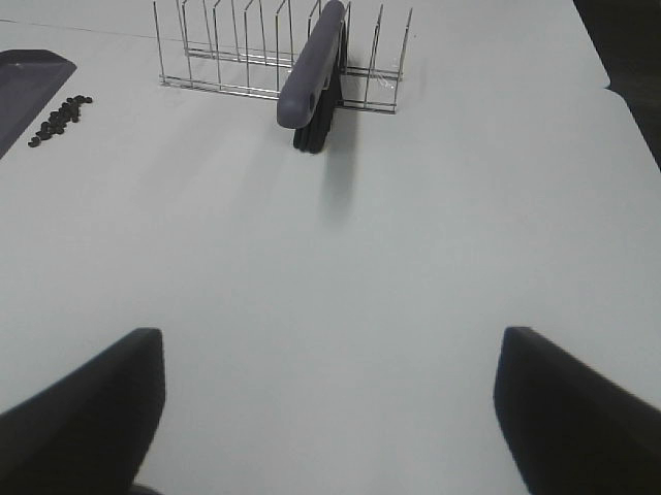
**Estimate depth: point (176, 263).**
46.2cm

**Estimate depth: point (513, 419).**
11.2cm

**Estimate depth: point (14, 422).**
7.7cm

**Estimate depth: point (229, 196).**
52.6cm

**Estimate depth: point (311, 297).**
44.4cm

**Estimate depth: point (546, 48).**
77.4cm

